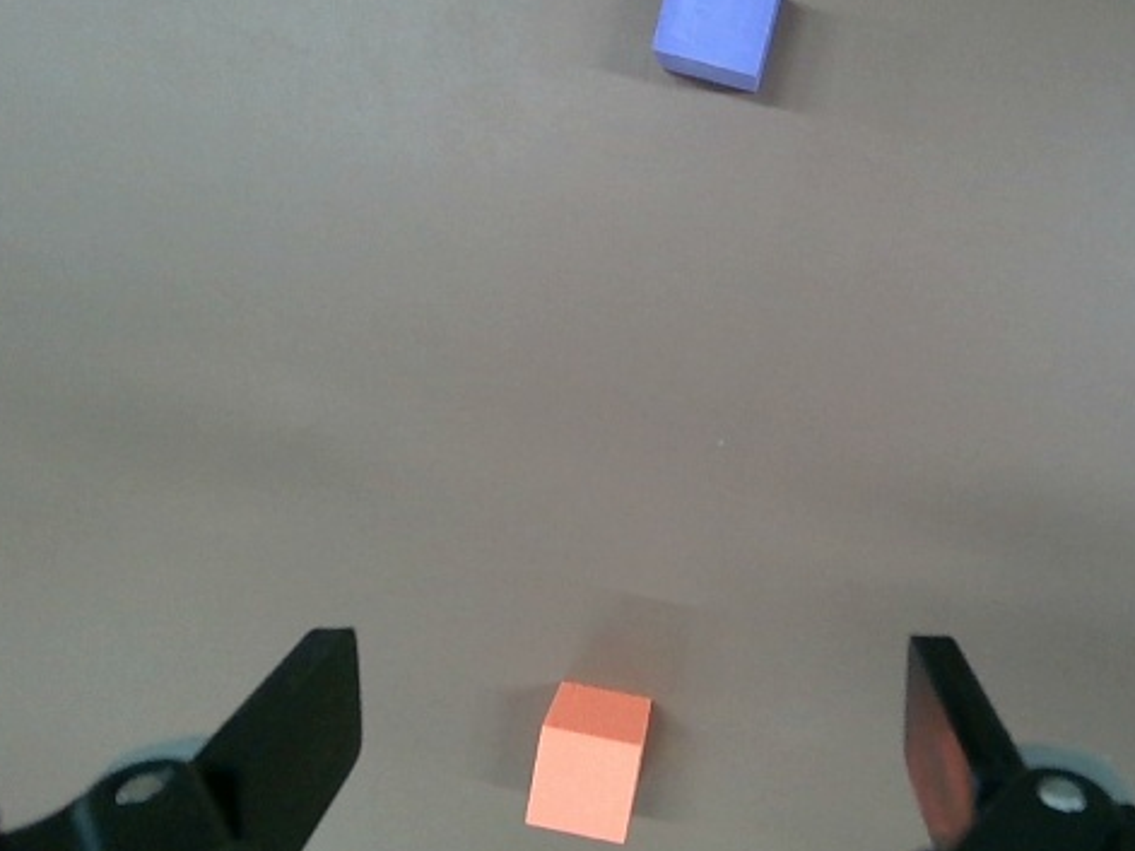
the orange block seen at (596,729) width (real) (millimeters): 60
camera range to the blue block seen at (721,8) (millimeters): 500
